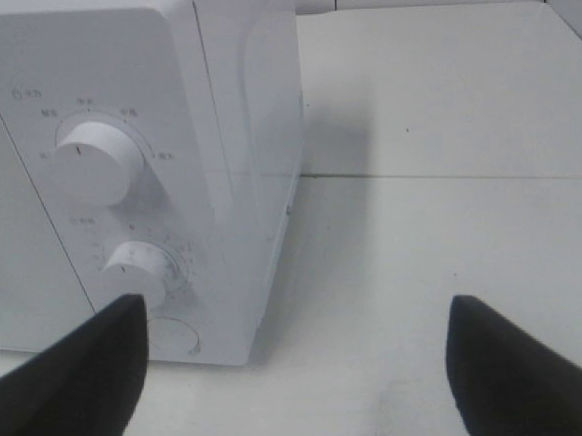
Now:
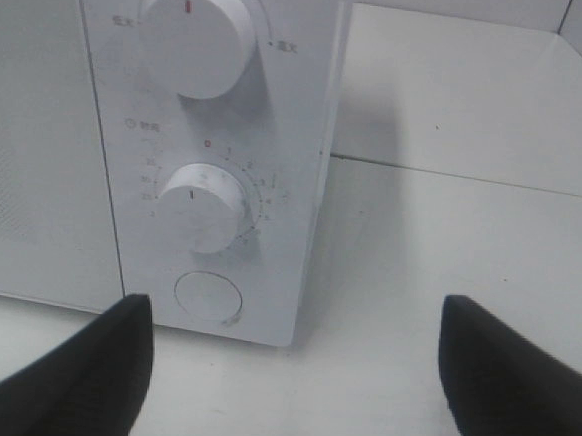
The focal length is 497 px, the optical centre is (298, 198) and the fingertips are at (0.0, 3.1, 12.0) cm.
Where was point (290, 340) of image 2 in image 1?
[245, 360]
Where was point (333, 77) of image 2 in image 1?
[213, 166]
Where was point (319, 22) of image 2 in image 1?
[184, 136]
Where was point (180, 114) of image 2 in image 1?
[105, 210]
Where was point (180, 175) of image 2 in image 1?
[116, 254]
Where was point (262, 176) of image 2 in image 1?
[180, 244]
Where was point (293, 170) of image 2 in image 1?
[202, 235]
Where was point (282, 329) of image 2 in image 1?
[236, 353]
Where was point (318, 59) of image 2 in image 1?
[192, 159]
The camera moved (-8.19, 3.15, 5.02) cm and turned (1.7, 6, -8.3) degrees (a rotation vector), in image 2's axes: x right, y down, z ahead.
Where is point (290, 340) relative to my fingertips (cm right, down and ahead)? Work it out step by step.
Same point in image 1: (245, 360)
Lens distortion: small
Corrected for the turn = (245, 360) rotated by (-1.7, -6, 8.3) degrees = (166, 366)
Parallax in x = 166 − 290 = -124 px
Pixels from centre = 166 − 298 = -132 px
Depth = (focal length × move right − pixels from centre × move ahead) ÷ parallax = (497 × (-8.19) − (-132) × 5.02) ÷ (-124) = (-4070.43 − (-662.64)) ÷ (-124) = -3407.79 ÷ (-124) = 27.5 cm
Right of the camera = (x − centre x) × depth ÷ focal length = (290 − 298) × 27.5 ÷ 497 = -0.4 cm
Down from the camera = (y − centre y) × depth ÷ focal length = (340 − 198) × 27.5 ÷ 497 = 7.9 cm
Offset = (right, down, depth) − fingertips = (-0.4, 7.9, 27.5) − (0.0, 3.1, 12.0) = (-0.4, 4.8, 15.5) cm
Between the fingers? no
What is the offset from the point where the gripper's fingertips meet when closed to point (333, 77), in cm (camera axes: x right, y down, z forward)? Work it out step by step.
Same point in image 1: (213, 166)
Lens distortion: small
Corrected for the turn = (213, 166) rotated by (-1.7, -6, 8.3) degrees = (163, 164)
Parallax in x = 163 − 333 = -170 px
Pixels from centre = 163 − 298 = -135 px
Depth = (focal length × move right − pixels from centre × move ahead) ÷ parallax = (497 × (-8.19) − (-135) × 5.02) ÷ (-170) = (-4070.43 − (-677.7)) ÷ (-170) = -3392.73 ÷ (-170) = 20.0 cm
Right of the camera = (x − centre x) × depth ÷ focal length = (333 − 298) × 20.0 ÷ 497 = 1.4 cm
Down from the camera = (y − centre y) × depth ÷ focal length = (77 − 198) × 20.0 ÷ 497 = -4.9 cm
Offset = (right, down, depth) − fingertips = (1.4, -4.9, 20.0) − (0.0, 3.1, 12.0) = (1.4, -8.0, 8.0) cm
Between the fingers? no
